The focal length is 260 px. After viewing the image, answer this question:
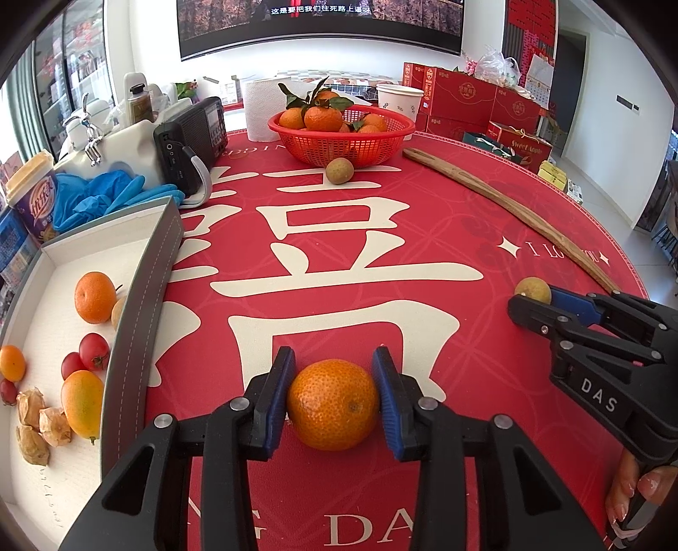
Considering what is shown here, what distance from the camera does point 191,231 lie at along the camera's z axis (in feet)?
0.655

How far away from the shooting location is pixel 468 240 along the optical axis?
0.630 feet

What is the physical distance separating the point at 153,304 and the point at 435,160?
32.4 cm

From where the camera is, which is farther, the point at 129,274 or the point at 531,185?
the point at 531,185

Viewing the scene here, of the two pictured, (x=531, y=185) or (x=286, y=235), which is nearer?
(x=286, y=235)

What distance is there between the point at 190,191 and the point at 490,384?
0.310 m

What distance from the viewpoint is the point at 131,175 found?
0.197 metres

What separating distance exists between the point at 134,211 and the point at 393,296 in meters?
0.219

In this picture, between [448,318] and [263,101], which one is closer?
[448,318]

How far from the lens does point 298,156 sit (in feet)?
0.851

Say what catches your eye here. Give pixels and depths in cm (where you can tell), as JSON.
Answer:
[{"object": "red desk", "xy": [382, 263], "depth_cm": 17.4}, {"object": "red mesh basket", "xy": [341, 144]}, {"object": "yellow-orange mango-like fruit", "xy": [83, 405]}, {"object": "white open box", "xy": [140, 297], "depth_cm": 11.9}, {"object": "single brown kiwi-like fruit", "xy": [339, 171], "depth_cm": 22.8}]

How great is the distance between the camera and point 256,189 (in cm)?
24.0

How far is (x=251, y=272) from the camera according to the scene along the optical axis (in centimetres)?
16.9

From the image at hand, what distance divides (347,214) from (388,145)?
102 millimetres

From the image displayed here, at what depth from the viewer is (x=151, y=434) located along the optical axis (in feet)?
0.184

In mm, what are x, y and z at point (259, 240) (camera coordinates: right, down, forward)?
(-55, -37, 189)

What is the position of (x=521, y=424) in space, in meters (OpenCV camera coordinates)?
(0.103, 0.074, 0.100)

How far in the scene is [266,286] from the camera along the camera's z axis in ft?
0.527
